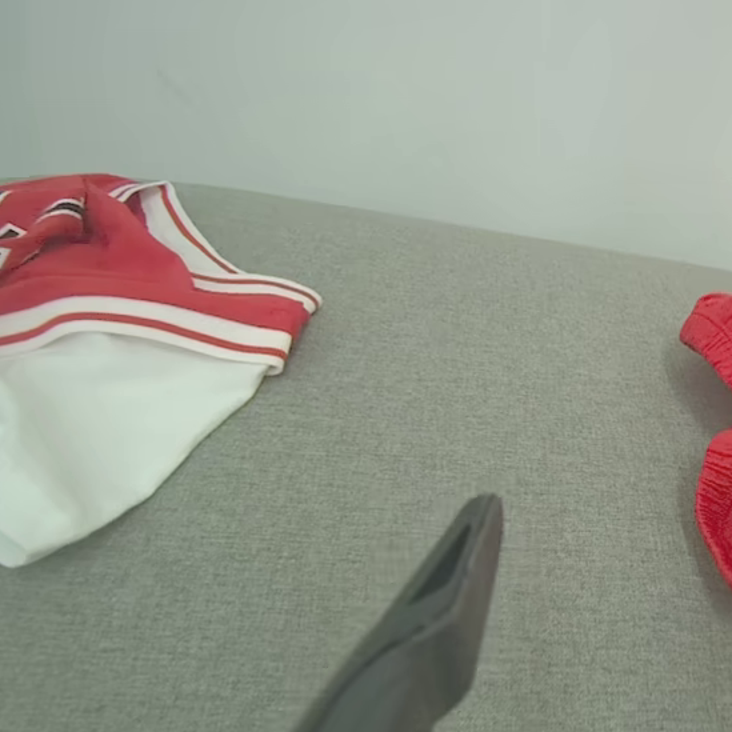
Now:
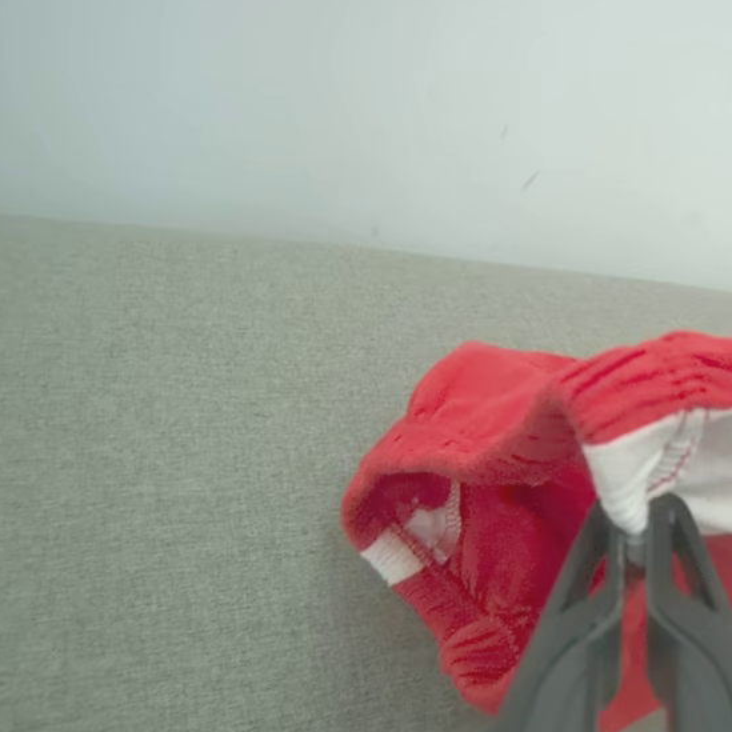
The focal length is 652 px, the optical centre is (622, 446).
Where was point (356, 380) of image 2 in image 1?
hidden
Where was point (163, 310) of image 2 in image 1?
[568, 276]
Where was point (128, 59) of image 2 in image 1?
[529, 124]
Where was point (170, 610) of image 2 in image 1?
[599, 439]
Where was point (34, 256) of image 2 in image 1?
[483, 240]
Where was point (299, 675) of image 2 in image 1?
[683, 495]
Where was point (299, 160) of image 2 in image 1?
[630, 202]
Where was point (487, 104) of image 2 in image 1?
out of view
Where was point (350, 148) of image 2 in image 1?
[669, 193]
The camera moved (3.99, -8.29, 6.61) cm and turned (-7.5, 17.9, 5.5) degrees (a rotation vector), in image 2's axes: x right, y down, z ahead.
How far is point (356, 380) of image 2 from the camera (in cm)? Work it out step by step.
Match in image 1: hidden, so can't triangulate
Depth by eye ≈ 28.9 cm
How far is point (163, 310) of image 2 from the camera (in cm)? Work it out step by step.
Match in image 1: (568, 276)
Lens distortion: too large to triangulate
Depth by eye ≈ 28.1 cm
